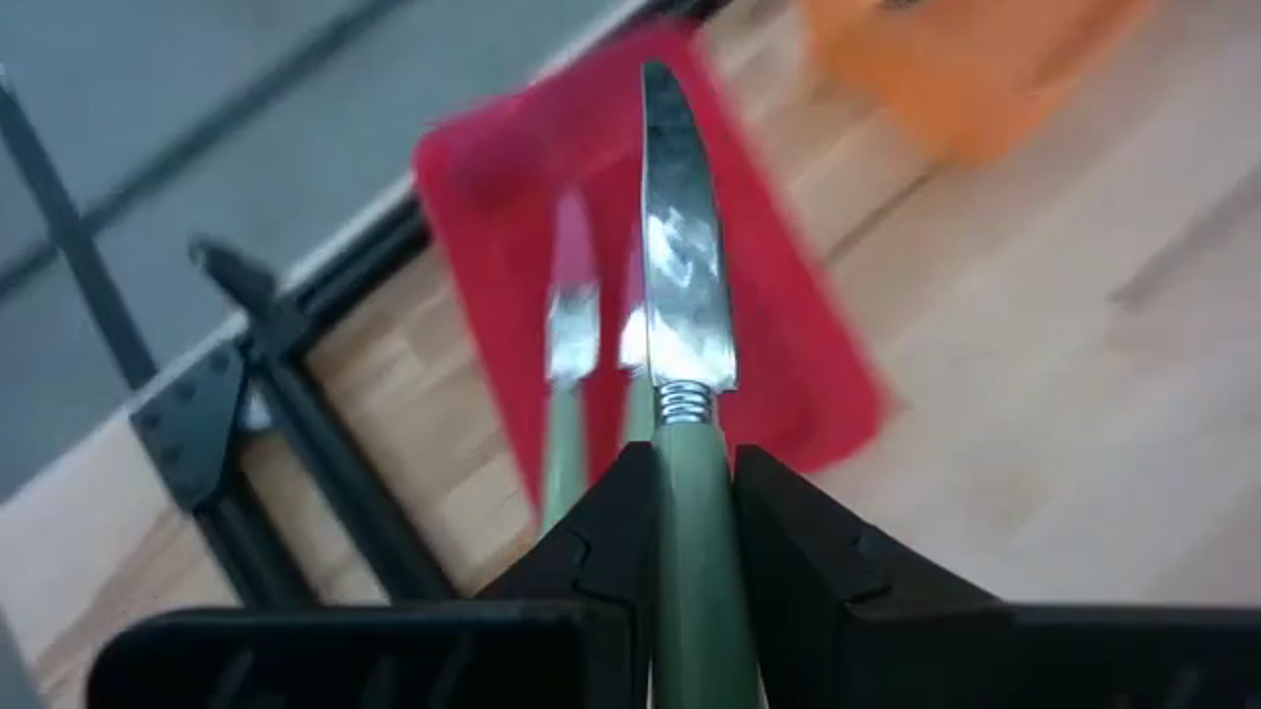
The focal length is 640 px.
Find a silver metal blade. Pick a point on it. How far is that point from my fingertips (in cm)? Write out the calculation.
Where the fingertips would meet: at (695, 472), depth ≈ 11.0 cm
Silver metal blade: at (684, 266), depth ≈ 12.5 cm
Forward = object depth - fingertip depth = 12.5 - 11.0 = 1.5 cm
Right of the fingertips ≈ -0.1 cm
Down from the fingertips ≈ -3.7 cm
Straight-line distance = √(forward² + right² + down²) = √(1.5² + (-0.1)² + (-3.7)²) = 4.0 cm
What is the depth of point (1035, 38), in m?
0.295
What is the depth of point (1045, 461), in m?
0.259
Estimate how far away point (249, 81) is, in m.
1.381
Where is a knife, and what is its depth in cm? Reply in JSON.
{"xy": [576, 284], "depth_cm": 28.2}
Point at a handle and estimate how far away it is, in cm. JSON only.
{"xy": [706, 656], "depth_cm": 8.3}
